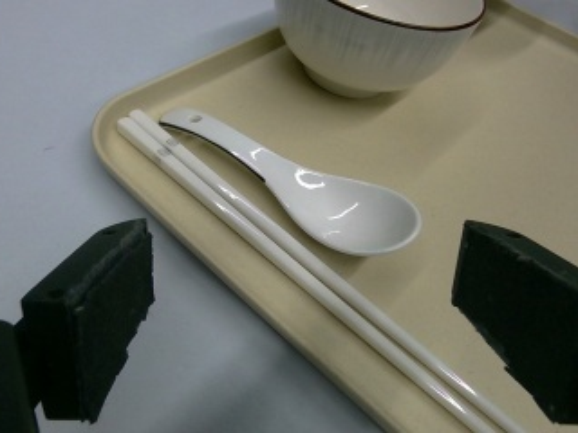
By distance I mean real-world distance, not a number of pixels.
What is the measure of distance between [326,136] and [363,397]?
0.14m

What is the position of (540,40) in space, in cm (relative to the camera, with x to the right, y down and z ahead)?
(22.0, -15.5, 35.3)

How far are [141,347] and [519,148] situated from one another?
0.806 ft

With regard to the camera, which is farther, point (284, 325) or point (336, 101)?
point (336, 101)

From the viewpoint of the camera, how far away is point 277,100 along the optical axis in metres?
0.23

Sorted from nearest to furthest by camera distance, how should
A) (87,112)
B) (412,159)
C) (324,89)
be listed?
(87,112), (412,159), (324,89)

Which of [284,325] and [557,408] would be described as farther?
[284,325]

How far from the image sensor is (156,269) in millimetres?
158

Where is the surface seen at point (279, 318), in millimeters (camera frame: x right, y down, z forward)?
(-4, 38, 147)

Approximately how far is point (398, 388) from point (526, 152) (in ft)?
0.60

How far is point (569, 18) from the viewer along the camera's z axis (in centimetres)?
40.3

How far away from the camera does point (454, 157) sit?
0.23 meters

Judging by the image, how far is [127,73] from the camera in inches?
8.87

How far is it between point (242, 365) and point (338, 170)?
111mm

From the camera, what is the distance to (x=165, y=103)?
0.21 meters

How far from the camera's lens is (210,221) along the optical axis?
175 mm

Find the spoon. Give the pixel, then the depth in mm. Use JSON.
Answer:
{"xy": [311, 193], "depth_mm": 183}

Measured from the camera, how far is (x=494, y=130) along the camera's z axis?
0.852 ft
